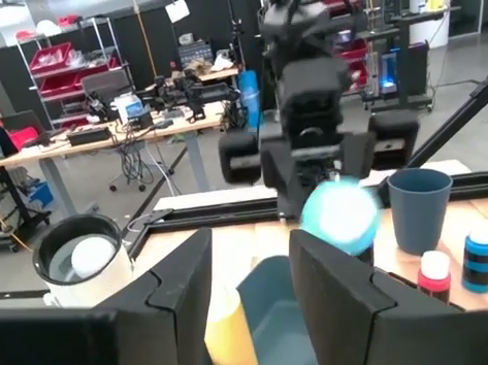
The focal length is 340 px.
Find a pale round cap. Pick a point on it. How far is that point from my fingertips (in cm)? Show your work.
Where the fingertips would meet: pixel (253, 246), depth ~ 11.0 cm
Pale round cap: pixel (94, 252), depth ~ 42.8 cm
Forward = object depth - fingertip depth = 42.8 - 11.0 = 31.8 cm
Right of the fingertips ~ -17.5 cm
Down from the fingertips ~ 6.3 cm
Straight-line distance = sqrt(forward**2 + right**2 + down**2) = sqrt(31.8**2 + (-17.5)**2 + 6.3**2) = 36.8 cm
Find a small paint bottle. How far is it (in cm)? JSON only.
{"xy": [433, 274], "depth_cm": 38.6}
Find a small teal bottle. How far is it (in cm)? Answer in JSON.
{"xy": [480, 256], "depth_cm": 42.6}
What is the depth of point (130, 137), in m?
2.09
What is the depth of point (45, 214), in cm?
305.0
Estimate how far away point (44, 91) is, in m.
4.59
